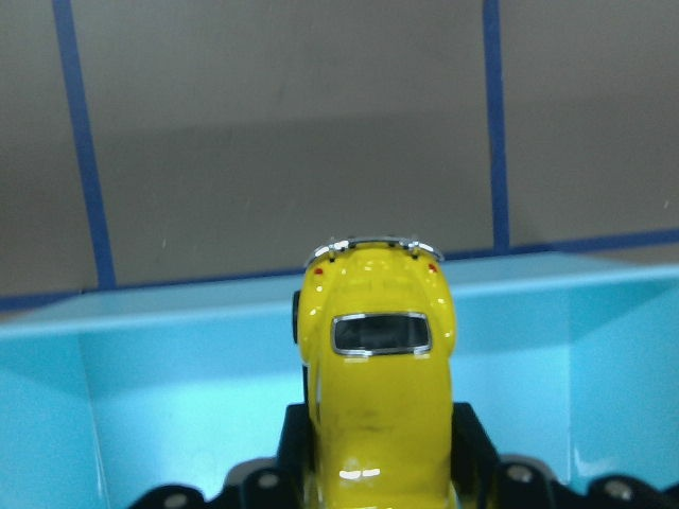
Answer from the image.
depth at point (x=419, y=214) (cm):
29.7
point (x=203, y=177) depth from viewpoint (cm):
28.8
spatial distance point (x=192, y=129) to point (x=28, y=411) (cm):
17.4
Euclidean point (x=419, y=214)–point (x=422, y=34) (cm):
10.4
greater camera distance (point (x=28, y=411), point (x=128, y=376)):
point (x=128, y=376)
point (x=203, y=177) ↔ point (x=128, y=376) distance (cm):
13.1
camera range to point (x=48, y=371) (cm):
27.0
